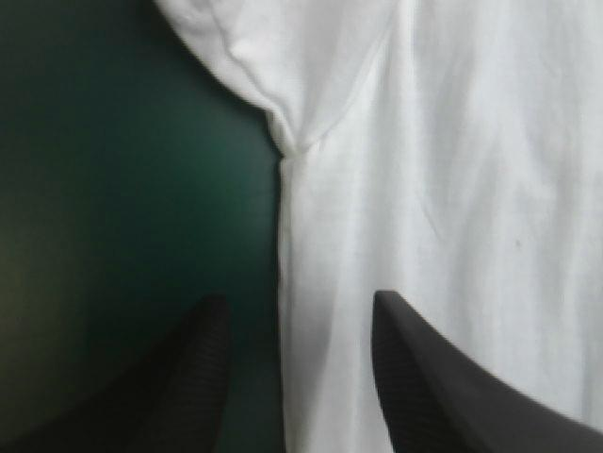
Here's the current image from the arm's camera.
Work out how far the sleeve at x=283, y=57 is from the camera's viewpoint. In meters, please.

It's roughly 0.145 m from the lens.

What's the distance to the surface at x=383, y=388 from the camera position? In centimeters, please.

10.7 cm, roughly.

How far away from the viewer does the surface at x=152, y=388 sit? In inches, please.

3.0 in from the camera.

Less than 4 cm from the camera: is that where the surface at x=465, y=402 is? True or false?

false

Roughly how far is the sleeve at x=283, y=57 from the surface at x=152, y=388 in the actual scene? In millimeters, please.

104 mm

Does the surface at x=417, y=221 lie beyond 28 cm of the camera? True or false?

false

